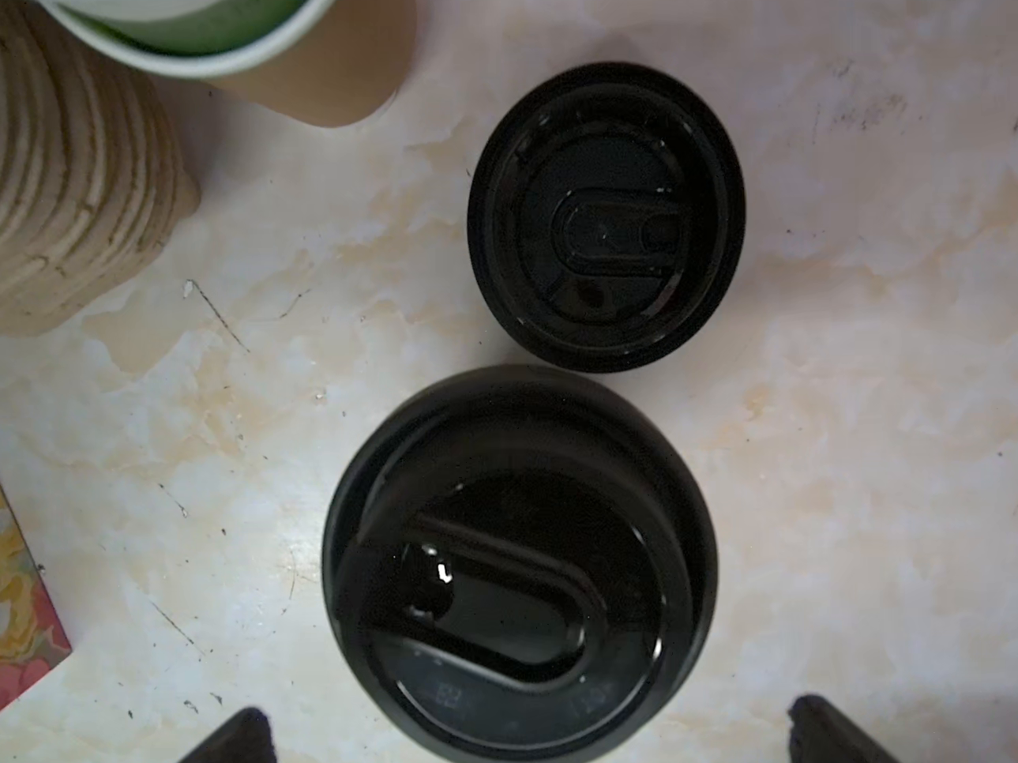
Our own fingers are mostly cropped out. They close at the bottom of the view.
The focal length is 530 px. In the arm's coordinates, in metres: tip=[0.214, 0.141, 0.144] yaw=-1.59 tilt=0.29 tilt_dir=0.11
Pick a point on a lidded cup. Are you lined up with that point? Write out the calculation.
Lidded cup: at (520, 567)
Where the gripper would land: (538, 684)
Gap right in the image ≈ -0.004 m
Gap up in the image ≈ 0.024 m
Image right, in the arm's axes = (cos(yaw), sin(yaw)) = (cos(-1.59), sin(-1.59)) = (-0.019, -1.000)
Image up, in the arm's axes = (-sin(yaw), cos(yaw)) = (1.000, -0.019)
Move = gap right * image right + gap up * image up = -0.004 * (-0.019, -1.000) + 0.024 * (1.000, -0.019) = (0.024, 0.004) m
New position = tip + move = (0.214, 0.141) + (0.024, 0.004) = (0.238, 0.145) m
Length of the move = sqrt(0.024^2 + 0.004^2) = 0.024 m
Lined up (within 0.02 m)? 0.024 >= 0.02, so no
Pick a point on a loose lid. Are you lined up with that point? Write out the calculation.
Loose lid: at (605, 217)
Where the gripper would land: (538, 684)
Gap right in the image ≈ 0.019 m
Gap up in the image ≈ 0.103 m
Image right, in the arm's axes = (cos(yaw), sin(yaw)) = (cos(-1.59), sin(-1.59)) = (-0.019, -1.000)
Image up, in the arm's axes = (-sin(yaw), cos(yaw)) = (1.000, -0.019)
Move = gap right * image right + gap up * image up = 0.019 * (-0.019, -1.000) + 0.103 * (1.000, -0.019) = (0.103, -0.021) m
New position = tip + move = (0.214, 0.141) + (0.103, -0.021) = (0.317, 0.120) m
Length of the move = sqrt(0.103^2 + (-0.021)^2) = 0.105 m
Lined up (within 0.02 m)? 0.105 >= 0.02, so no
